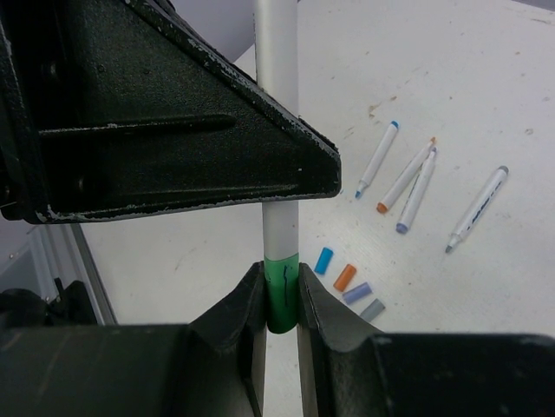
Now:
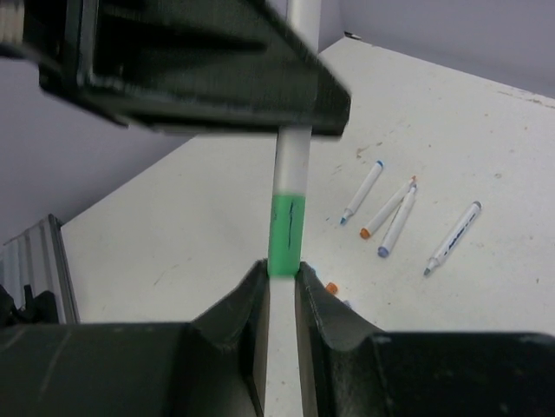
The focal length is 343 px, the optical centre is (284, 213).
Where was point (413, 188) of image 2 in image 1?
[432, 153]
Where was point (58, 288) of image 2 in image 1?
[86, 277]
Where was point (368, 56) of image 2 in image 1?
out of view
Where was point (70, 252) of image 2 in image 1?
[90, 238]
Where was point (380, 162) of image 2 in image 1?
[395, 123]
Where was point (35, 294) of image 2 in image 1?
[65, 286]
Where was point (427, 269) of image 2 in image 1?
[448, 246]
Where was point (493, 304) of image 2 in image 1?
[519, 282]
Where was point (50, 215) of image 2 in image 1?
hidden
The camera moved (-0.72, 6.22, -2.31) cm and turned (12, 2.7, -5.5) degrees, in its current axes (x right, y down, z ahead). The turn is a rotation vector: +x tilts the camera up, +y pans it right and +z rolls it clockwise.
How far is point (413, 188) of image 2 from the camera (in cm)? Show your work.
In image 1: (432, 153)
Lens distortion: small
Without the rotation = (432, 153) rotated by (-12, -2.7, 5.5) degrees = (413, 239)
Shift in y = 239 − 188 = 51 px
Pixels from centre = 239 − 213 = 26 px
Depth = (focal length × move down − pixels from centre × move ahead) / shift = (343 × 6.22 − 26 × (-2.31)) / 51 = (2133.46 − (-60.06)) / 51 = 2193.52 / 51 = 43.0 cm
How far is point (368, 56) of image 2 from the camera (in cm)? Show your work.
In image 1: out of view, so can't triangulate
Depth ≈ 66.8 cm
